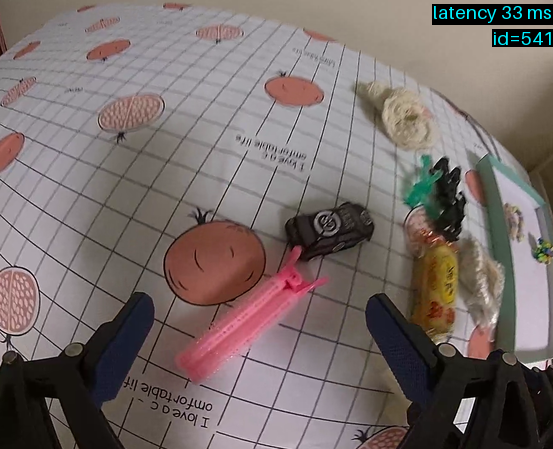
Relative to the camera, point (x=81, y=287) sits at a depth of 145 millimetres.
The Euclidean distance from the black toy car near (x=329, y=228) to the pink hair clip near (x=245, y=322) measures 82 millimetres.
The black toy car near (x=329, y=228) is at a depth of 174 millimetres.
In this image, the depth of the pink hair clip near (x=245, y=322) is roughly 142 millimetres.
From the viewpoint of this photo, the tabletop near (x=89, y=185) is 177 millimetres away.
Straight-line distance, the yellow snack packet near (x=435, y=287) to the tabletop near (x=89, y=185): 297 millimetres.
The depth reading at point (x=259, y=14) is 401 millimetres.
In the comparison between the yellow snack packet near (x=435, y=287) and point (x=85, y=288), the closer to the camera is point (x=85, y=288).
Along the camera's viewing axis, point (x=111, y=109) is 214 millimetres out.
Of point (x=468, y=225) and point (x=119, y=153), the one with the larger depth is point (x=468, y=225).
